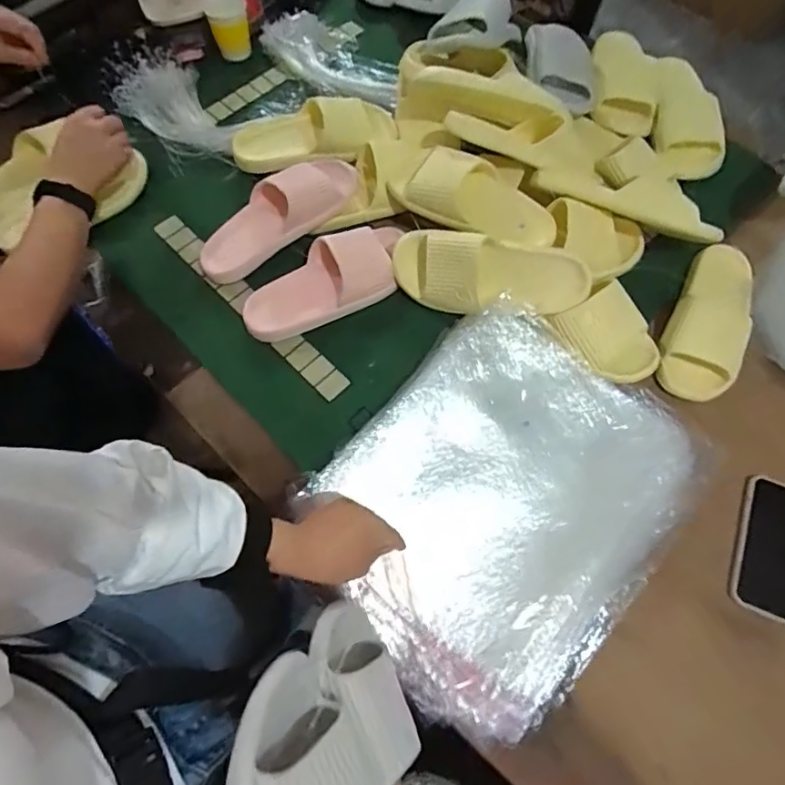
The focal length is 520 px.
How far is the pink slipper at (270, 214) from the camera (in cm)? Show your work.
Opposite edges: (202, 268), (353, 166)
True size across the line of sight ≈ 26.7 cm
Apparent size = √((353 − 202)² + (268 − 166)²) = 182 px
Distance from the camera = focal length × true size / apparent size = 520 × 26.7 / 182 = 76.3 cm
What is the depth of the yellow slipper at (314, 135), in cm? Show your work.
Opposite edges: (231, 143), (393, 120)
True size across the line of sight ≈ 25.4 cm
Apparent size = √((393 − 231)² + (143 − 120)²) = 164 px
Distance from the camera = focal length × true size / apparent size = 520 × 25.4 / 164 = 80.5 cm
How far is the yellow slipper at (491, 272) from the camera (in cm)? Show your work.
Opposite edges: (392, 263), (591, 291)
True size across the line of sight ≈ 27.0 cm
Apparent size = √((591 − 392)² + (291 − 263)²) = 201 px
Distance from the camera = focal length × true size / apparent size = 520 × 27.0 / 201 = 69.9 cm
